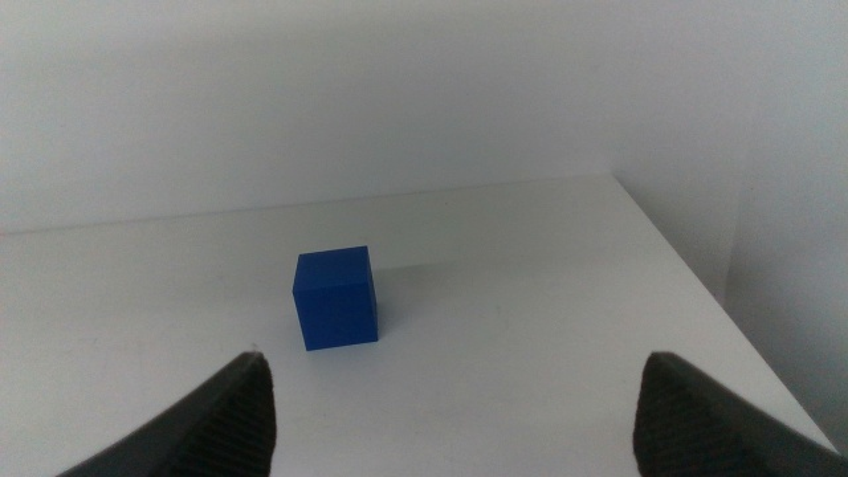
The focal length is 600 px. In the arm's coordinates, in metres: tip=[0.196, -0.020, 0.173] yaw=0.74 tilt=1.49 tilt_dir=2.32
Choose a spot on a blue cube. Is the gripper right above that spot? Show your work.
Blue cube: pixel (334, 282)
Going straight down, the gripper lands: below the image
Offset right in the image ≈ -0.077 m
Offset up in the image ≈ 0.251 m
Image right, in the arm's axes = (cos(yaw), sin(yaw)) = (cos(0.74), sin(0.74)) = (0.738, 0.674)
Image up, in the arm's axes = (-sin(yaw), cos(yaw)) = (-0.674, 0.738)
Move = offset right × image right + offset up × image up = -0.077 × (0.738, 0.674) + 0.251 × (-0.674, 0.738) = (-0.226, 0.133) m
Goal = tip + move = (0.196, -0.020) + (-0.226, 0.133) = (-0.030, 0.113) m
Length of the move = √((-0.226)² + 0.133²) = 0.262 m
Lined up (within 0.02 m)? 0.262 ≥ 0.02, so no
